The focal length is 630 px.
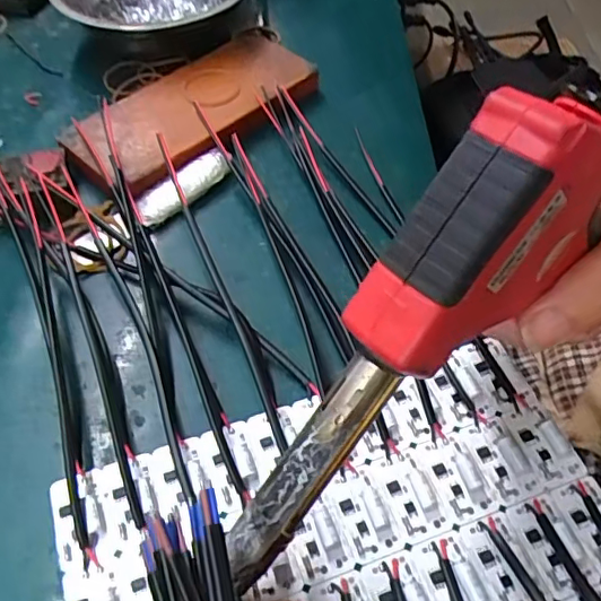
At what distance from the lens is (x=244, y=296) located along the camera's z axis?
11.81 inches

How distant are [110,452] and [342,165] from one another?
0.200 metres

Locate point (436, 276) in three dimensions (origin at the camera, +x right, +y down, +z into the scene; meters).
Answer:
(0.037, -0.007, 0.170)

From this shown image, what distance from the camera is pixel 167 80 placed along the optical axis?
0.374m

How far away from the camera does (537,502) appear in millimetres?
240

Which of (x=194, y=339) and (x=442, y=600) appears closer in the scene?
(x=442, y=600)

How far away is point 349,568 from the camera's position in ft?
0.741

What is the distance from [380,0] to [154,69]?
19.5 centimetres

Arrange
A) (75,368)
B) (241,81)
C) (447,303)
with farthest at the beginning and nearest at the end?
(241,81) > (75,368) > (447,303)

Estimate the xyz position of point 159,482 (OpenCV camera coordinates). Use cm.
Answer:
(-5.4, 7.1, 24.4)

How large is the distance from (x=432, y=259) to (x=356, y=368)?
4.1 cm

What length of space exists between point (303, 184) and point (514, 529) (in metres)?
0.196

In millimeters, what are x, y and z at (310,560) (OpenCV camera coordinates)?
(3, 94, 227)

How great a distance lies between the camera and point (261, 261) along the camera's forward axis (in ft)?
1.028

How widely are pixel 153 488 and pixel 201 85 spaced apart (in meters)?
0.234

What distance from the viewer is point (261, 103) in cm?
36.4

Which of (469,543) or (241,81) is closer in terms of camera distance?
(469,543)

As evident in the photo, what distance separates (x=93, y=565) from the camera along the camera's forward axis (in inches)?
8.90

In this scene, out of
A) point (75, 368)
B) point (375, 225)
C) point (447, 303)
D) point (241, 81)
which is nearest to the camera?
point (447, 303)

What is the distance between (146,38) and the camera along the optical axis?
0.376 m

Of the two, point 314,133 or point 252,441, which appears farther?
point 314,133

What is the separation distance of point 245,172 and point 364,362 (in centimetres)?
17.2

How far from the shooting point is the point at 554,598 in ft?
0.725
